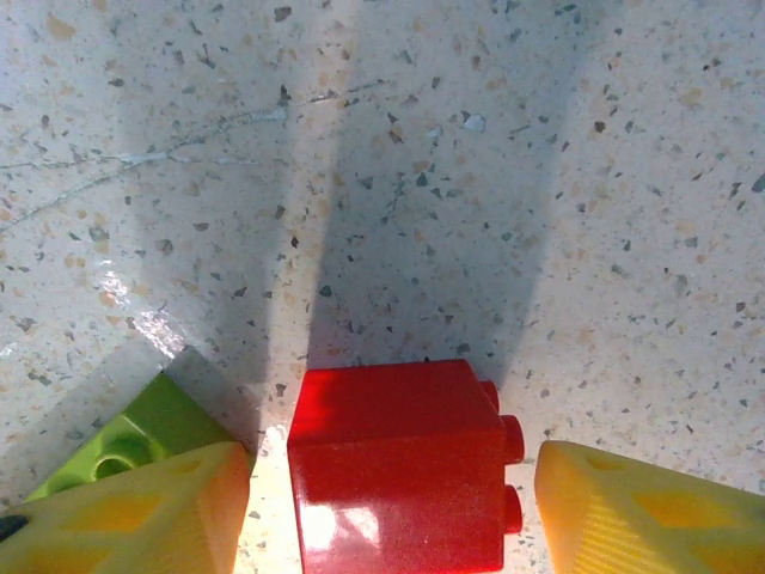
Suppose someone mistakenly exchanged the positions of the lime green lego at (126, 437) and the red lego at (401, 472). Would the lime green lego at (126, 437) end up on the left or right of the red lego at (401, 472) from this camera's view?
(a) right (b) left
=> (a) right
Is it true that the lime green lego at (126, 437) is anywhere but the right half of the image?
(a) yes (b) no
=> (a) yes
